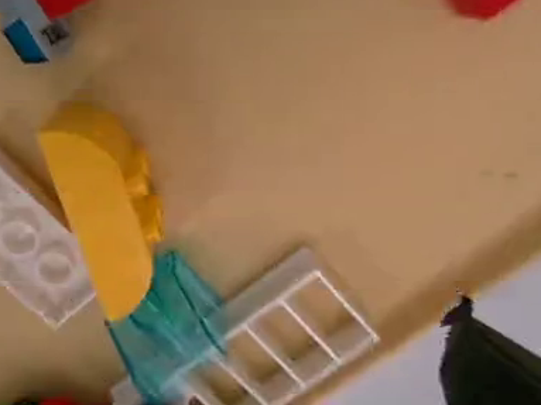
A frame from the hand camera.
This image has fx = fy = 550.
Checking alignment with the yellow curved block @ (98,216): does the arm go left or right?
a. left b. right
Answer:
a
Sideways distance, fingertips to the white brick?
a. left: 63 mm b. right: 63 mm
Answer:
a
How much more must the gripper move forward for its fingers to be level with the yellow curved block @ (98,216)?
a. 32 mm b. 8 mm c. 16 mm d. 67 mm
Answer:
d
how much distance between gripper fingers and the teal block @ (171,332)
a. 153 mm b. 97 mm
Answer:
b
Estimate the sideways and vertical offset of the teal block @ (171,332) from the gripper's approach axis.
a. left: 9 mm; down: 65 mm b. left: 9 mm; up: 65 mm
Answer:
a
